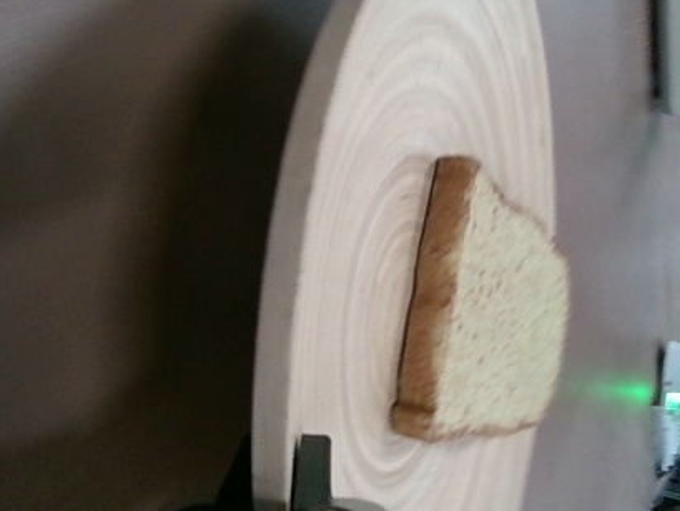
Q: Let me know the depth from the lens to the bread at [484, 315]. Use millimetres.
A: 262
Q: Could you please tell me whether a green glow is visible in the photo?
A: Yes, there is a green glow on the right side.
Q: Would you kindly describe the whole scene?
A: A piece of bread with a brown crust lies on a pale, round plate or board with a ringed pattern. Dark gripper parts show at the bottom edge, and the surface around it is brownish grey. On the right there is a green glow beside a partly visible, blurry object.
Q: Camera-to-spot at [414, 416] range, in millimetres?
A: 239
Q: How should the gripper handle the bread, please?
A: Gently, without squashing it.
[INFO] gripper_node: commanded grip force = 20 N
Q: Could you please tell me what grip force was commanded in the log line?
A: The commanded grip force was 20 N.
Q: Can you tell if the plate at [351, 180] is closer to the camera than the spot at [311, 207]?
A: no
